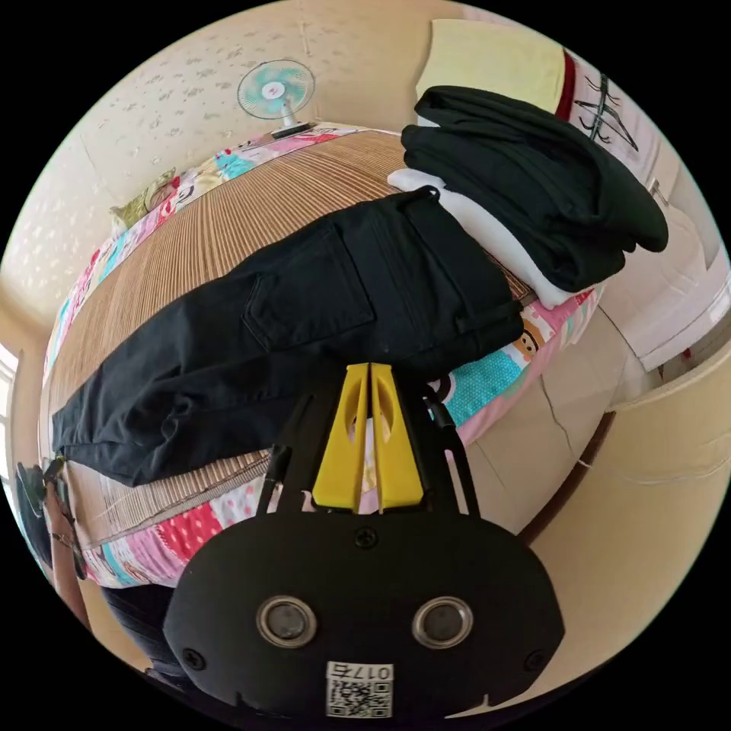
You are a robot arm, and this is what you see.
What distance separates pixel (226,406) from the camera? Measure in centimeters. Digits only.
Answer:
15.3
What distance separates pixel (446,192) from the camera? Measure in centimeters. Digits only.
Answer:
22.2
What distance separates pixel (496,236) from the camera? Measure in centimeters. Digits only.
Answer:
19.9
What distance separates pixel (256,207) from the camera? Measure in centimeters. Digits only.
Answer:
30.4
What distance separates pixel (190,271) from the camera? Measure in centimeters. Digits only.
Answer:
25.8
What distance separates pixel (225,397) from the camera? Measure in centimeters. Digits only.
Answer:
15.1
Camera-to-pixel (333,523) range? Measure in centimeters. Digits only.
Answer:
4.7
